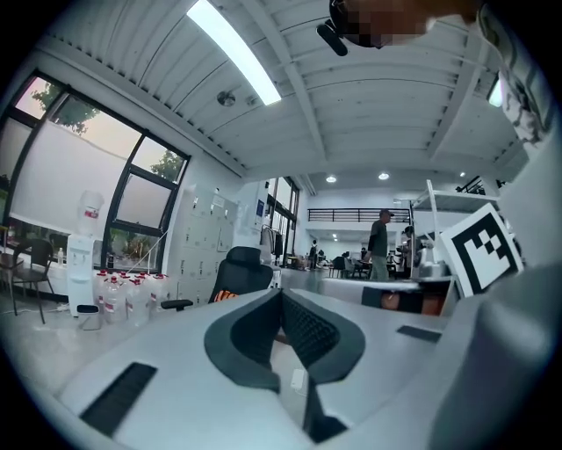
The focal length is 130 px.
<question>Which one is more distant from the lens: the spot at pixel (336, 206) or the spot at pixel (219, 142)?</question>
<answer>spot at pixel (336, 206)</answer>
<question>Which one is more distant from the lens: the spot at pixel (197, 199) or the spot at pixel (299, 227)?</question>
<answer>spot at pixel (299, 227)</answer>
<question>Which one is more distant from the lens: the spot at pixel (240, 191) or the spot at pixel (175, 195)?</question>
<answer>spot at pixel (240, 191)</answer>
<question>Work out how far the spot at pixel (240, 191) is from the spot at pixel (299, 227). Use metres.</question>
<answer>2.97</answer>
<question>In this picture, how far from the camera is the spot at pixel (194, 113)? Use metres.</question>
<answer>1.50</answer>
